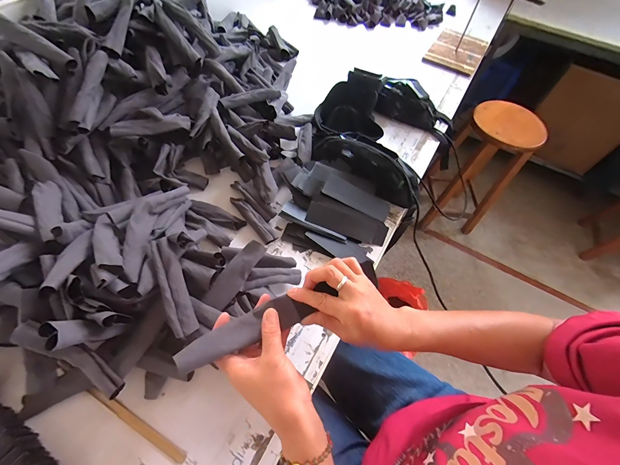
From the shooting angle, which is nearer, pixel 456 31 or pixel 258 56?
pixel 258 56

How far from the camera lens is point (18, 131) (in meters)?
0.504

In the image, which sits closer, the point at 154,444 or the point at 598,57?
the point at 154,444

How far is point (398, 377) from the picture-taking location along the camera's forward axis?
1.681 feet

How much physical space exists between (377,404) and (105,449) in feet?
1.423

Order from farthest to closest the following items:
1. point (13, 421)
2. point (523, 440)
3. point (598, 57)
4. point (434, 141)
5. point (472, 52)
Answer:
point (598, 57), point (472, 52), point (434, 141), point (13, 421), point (523, 440)

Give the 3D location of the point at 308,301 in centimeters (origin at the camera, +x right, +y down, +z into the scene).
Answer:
(-0.2, 8.3, 33.2)

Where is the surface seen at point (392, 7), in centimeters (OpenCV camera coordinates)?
(33.8, -92.4, 114.2)

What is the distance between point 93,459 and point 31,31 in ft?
2.349

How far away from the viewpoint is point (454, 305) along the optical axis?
148.1cm

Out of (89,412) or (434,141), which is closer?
(89,412)

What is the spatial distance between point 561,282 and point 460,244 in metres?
0.503

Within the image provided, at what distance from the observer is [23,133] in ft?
1.675

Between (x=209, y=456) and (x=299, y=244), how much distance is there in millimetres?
375

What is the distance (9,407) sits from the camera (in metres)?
0.416

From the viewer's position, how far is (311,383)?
0.460 metres

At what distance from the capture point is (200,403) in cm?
43.2

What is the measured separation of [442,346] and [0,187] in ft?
2.415

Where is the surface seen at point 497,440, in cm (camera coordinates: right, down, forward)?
(17.4, 19.3, 25.7)

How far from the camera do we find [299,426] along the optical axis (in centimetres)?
27.7

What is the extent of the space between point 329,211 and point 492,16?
1.273 m

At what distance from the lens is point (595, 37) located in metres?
1.230

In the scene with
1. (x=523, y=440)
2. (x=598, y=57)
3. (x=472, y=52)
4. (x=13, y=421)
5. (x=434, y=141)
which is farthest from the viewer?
(x=598, y=57)
